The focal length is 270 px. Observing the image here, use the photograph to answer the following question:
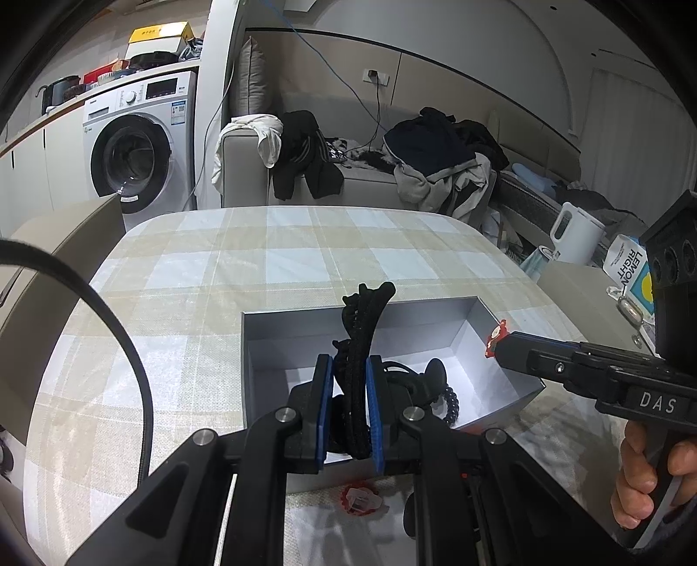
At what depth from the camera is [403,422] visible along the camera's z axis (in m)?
0.074

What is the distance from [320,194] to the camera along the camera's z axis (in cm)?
99.7

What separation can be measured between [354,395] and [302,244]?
279 mm

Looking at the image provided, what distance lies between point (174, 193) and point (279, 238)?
995 millimetres

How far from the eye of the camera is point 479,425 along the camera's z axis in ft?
0.408

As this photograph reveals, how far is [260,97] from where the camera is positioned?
0.947m

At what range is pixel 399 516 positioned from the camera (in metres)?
0.122

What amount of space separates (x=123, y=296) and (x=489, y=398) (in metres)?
0.376

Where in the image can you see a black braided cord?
(364, 322)

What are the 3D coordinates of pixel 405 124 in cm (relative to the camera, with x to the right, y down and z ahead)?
(30.7, -92.8, 120.4)

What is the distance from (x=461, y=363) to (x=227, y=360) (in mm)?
202

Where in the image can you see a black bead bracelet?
[451, 403]

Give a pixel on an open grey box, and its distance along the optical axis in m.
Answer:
(270, 348), 0.176 m

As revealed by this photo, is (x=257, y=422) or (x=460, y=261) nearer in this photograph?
(x=257, y=422)

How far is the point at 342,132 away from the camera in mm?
1306

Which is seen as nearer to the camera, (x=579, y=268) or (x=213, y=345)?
(x=213, y=345)

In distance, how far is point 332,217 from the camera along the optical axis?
0.441 meters

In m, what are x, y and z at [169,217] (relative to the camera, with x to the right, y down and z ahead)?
(-0.311, -0.138, 0.376)

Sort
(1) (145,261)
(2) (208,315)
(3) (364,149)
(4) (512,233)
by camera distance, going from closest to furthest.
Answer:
(2) (208,315)
(1) (145,261)
(3) (364,149)
(4) (512,233)

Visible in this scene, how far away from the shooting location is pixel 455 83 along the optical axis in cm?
138.4
